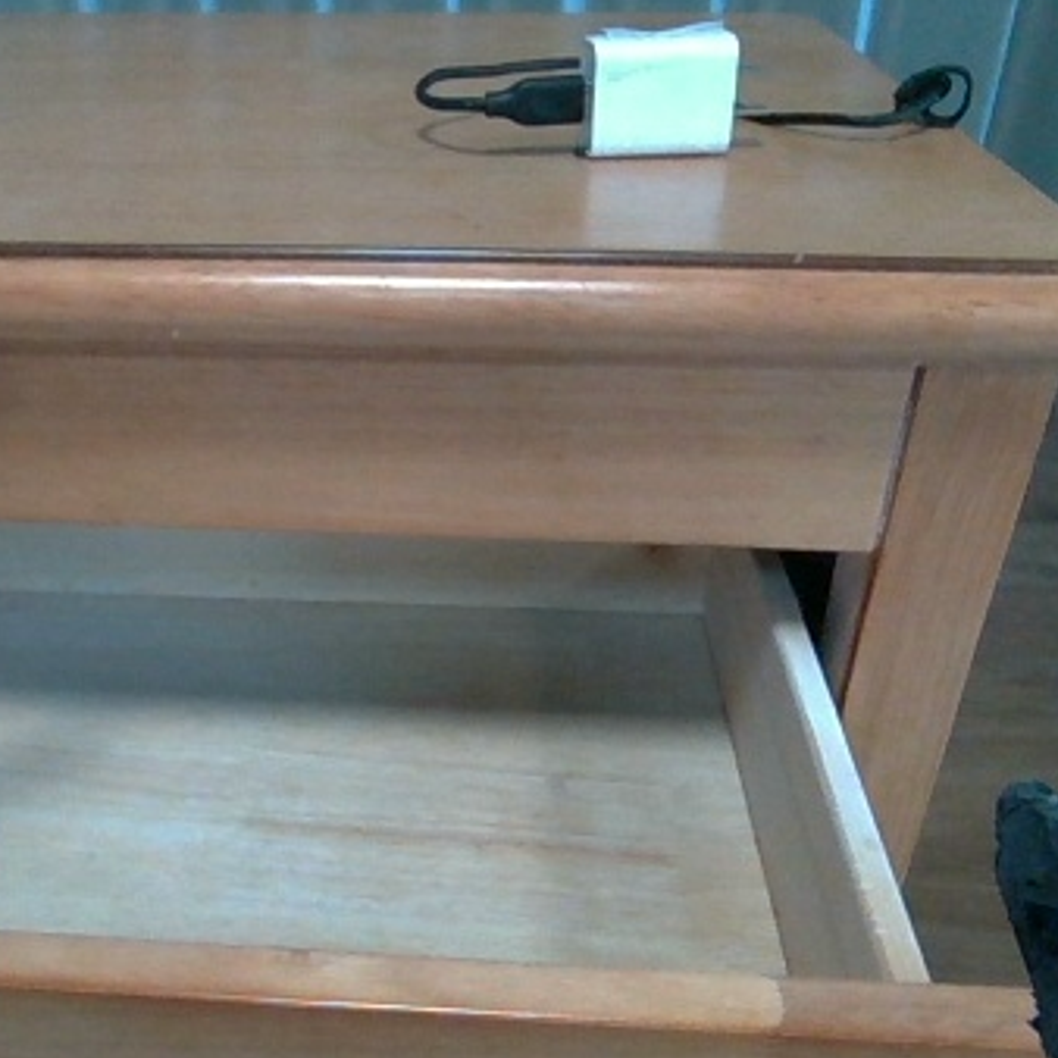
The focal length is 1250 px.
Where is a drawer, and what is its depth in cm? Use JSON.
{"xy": [439, 909], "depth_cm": 39.9}
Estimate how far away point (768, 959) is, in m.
0.377
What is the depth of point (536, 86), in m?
0.414
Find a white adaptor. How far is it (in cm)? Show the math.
Position in the image: (662, 82)
Edges: (590, 89), (734, 89)
Span in the image = 734 - 590 = 144 px
Real span: about 4.7 cm
Depth = focal length * real span / span in the image = 1250 * 4.7 / 144 = 40.8 cm
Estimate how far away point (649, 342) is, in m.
0.331
